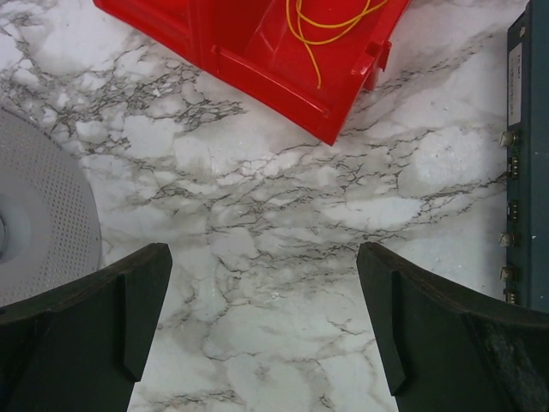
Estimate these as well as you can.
Query: For this image, determine the depth of the surface at (54, 84). (in centimeters)
Result: 34.6
Query: For this image, determine the depth of the surface at (467, 176). (in centimeters)
Result: 24.9
Query: For this image, determine the depth of the surface at (198, 184). (in centimeters)
Result: 31.0
Query: For this image, determine the depth of the surface at (421, 305). (in centimeters)
Result: 8.8
Query: For this image, determine the depth of the surface at (530, 180). (in centimeters)
Result: 20.1
Query: For this image, determine the depth of the surface at (165, 153). (in centimeters)
Result: 31.6
Query: the depth at the surface at (192, 390)? (in centimeters)
Result: 32.9
Query: Roughly how far is the surface at (54, 84) from the surface at (467, 176) in the actual scene? (in centimeters)
Result: 39.9
